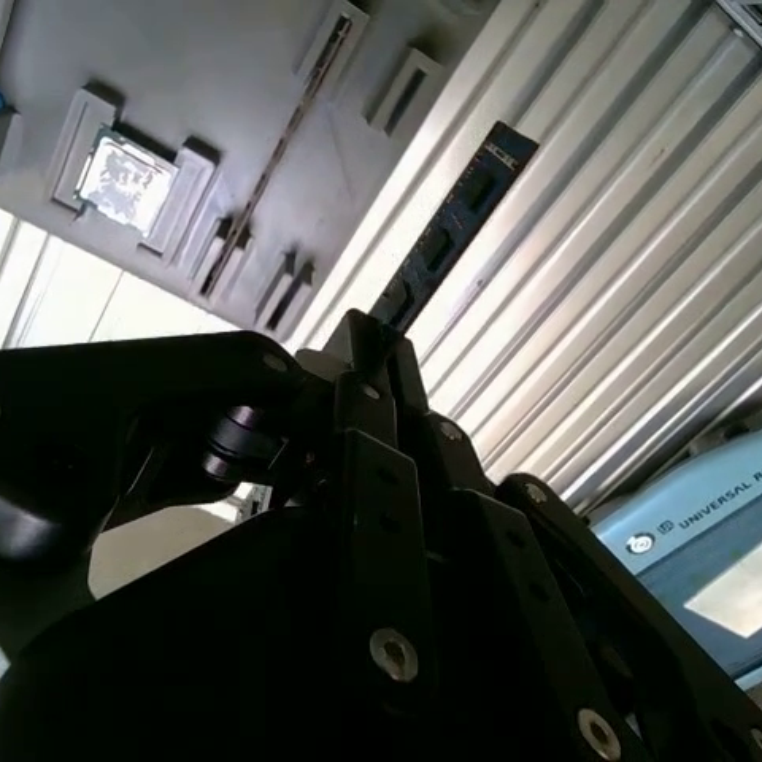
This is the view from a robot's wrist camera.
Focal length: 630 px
breadth of the square silver processor at (x=124, y=181):
0.038m.
distance from camera to the square silver processor at (x=124, y=181):
0.282m.
